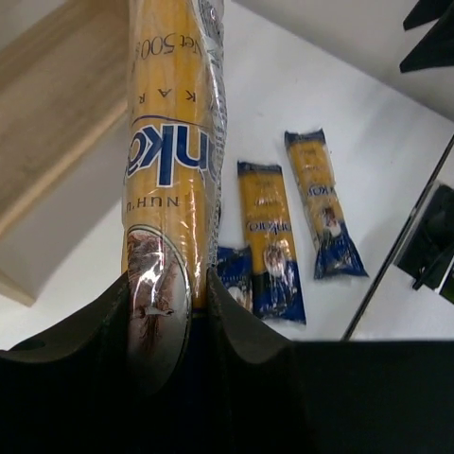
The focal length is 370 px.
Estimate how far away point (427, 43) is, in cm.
39.4
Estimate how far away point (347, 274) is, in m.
0.605
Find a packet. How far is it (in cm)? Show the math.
Location: (276, 284)
Edges: (262, 166), (280, 318)
Size in pixels = √((280 − 262)² + (318 − 166)²) = 153 px
Physical size ≈ 26.8 cm
Depth = focal length × physical size ÷ size in pixels = 370 × 26.8 ÷ 153 = 64.8 cm
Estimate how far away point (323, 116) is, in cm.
74.7
